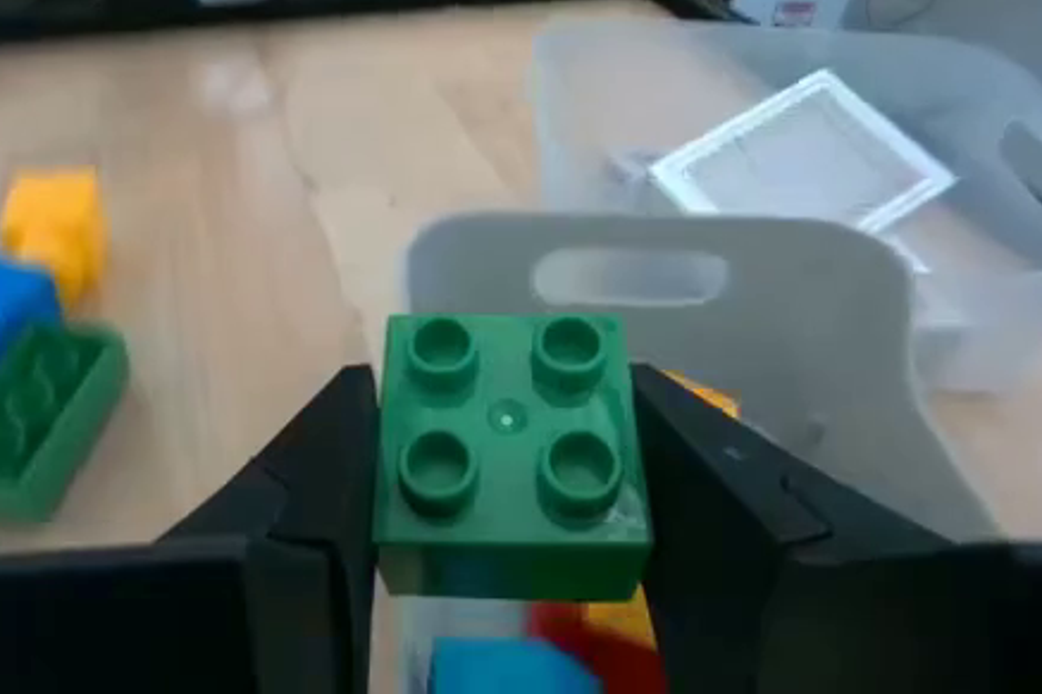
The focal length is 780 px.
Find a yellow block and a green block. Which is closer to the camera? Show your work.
Yellow block: pixel (53, 213), depth ≈ 28.8 cm
Green block: pixel (509, 480), depth ≈ 8.7 cm
Compare the depths: 8.7 < 28.8
Closer: green block
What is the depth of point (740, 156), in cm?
27.9
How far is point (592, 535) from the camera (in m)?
0.082
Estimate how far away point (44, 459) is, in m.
0.218
